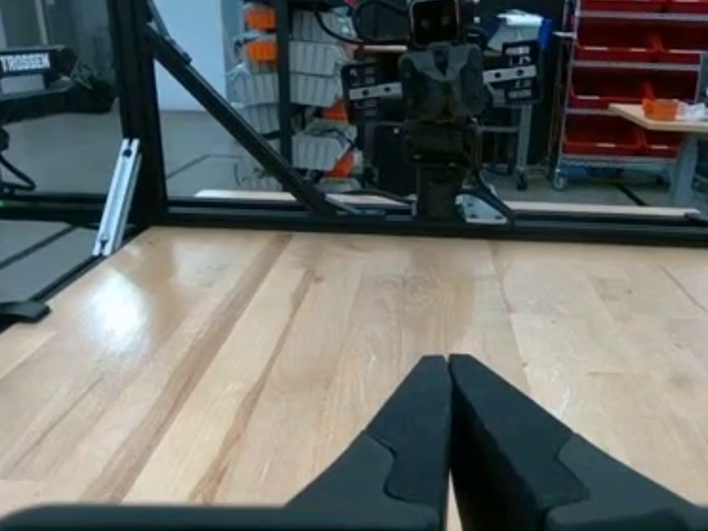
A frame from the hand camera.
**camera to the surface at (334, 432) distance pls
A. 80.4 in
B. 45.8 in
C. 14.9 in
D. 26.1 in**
C. 14.9 in

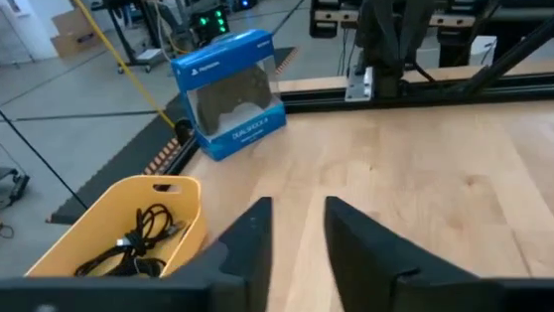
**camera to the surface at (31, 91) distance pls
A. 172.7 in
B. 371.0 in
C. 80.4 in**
A. 172.7 in

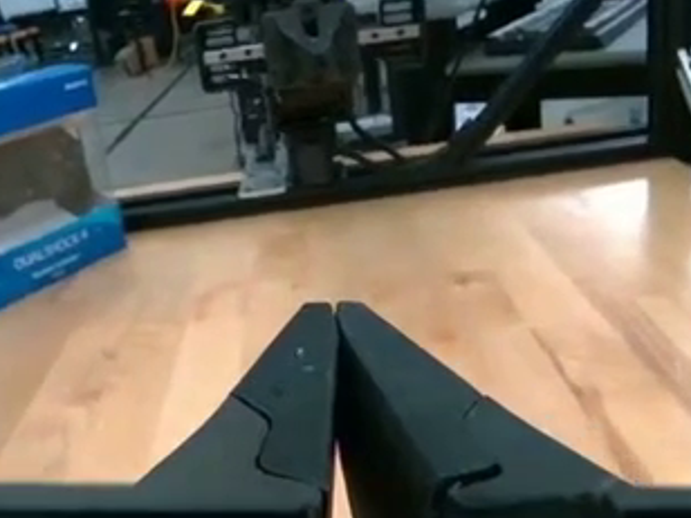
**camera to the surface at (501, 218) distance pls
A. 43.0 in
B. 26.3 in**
B. 26.3 in

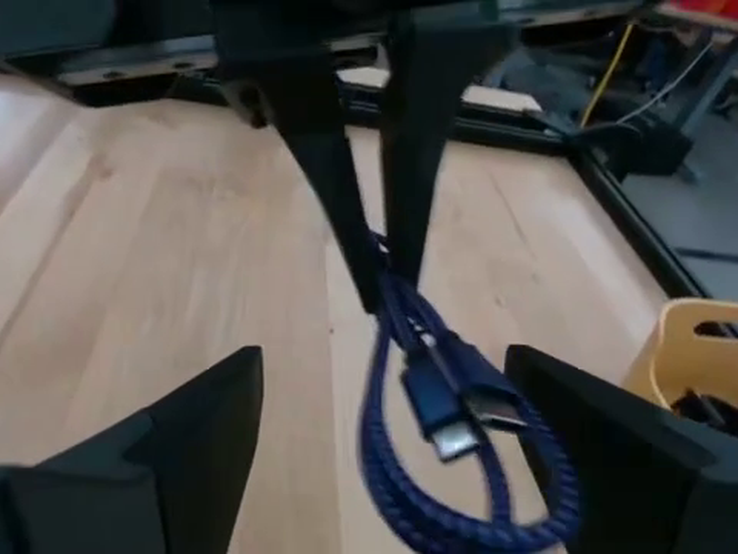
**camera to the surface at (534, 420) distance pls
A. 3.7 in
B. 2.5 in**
A. 3.7 in

